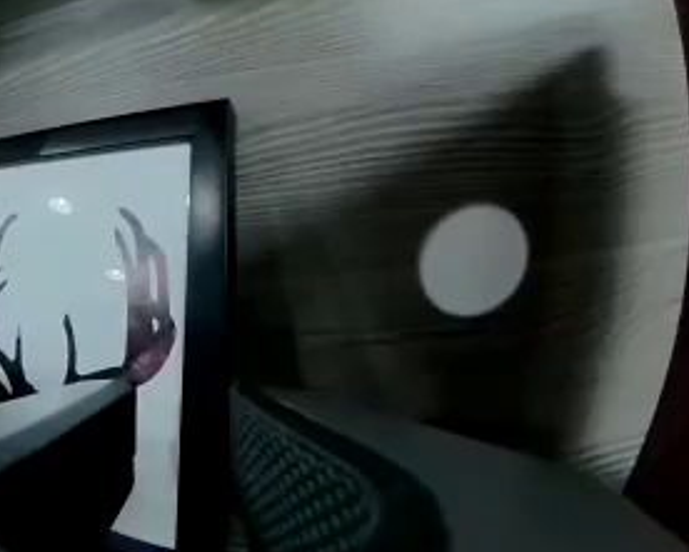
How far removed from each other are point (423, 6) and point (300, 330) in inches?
5.79

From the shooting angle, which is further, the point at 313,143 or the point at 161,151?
the point at 313,143

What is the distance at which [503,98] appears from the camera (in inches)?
6.00

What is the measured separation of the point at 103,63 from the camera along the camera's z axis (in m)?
0.128

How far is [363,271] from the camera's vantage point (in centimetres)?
17.1

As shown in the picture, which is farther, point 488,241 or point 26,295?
point 488,241

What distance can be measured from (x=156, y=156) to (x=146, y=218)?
2.6cm

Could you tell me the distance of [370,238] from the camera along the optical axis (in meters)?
0.166

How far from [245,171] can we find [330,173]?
0.036 metres

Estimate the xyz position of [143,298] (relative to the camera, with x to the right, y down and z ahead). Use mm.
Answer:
(-71, 10, 125)

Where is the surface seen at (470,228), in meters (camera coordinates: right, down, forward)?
(0.054, -0.019, 0.169)

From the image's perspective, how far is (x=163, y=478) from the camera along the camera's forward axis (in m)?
0.129

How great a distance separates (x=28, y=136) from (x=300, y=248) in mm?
142

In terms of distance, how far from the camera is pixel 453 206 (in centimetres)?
16.5

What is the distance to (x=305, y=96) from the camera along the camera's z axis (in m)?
0.144

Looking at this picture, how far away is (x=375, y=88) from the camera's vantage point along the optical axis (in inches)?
5.76

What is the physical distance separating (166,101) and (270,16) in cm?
5.8

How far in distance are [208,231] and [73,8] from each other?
0.432 ft

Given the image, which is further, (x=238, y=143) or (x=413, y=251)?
(x=413, y=251)

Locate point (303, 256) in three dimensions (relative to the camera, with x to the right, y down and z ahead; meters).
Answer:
(-0.017, -0.008, 0.166)

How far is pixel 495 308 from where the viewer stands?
18.2cm
